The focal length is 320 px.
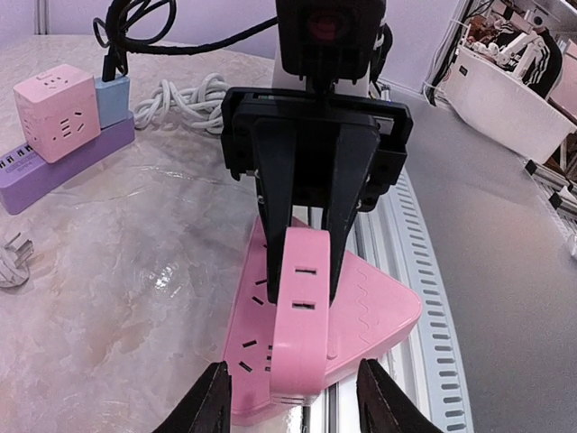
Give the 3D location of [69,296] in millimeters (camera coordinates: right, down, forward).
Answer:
(-149, 54, 176)

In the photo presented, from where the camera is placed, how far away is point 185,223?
0.25m

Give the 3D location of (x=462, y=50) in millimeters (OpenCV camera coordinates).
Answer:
(407, -390, 602)

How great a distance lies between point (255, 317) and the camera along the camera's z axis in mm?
171

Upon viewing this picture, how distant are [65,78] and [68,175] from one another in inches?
3.51

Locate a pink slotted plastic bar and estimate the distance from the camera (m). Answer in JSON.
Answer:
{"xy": [300, 325], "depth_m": 0.091}

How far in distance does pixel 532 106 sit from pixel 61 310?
799mm

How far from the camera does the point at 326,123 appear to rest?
144 mm

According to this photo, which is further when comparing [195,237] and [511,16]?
[511,16]

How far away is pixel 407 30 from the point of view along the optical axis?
600 millimetres

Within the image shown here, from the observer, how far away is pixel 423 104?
0.64m

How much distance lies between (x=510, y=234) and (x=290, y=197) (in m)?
0.38

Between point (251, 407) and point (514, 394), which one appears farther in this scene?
point (514, 394)

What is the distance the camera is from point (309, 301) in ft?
0.31

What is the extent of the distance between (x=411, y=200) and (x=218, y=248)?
22.7 cm

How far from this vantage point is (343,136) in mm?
139

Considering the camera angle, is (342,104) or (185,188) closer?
(342,104)

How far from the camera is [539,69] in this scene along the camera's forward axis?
0.92 meters
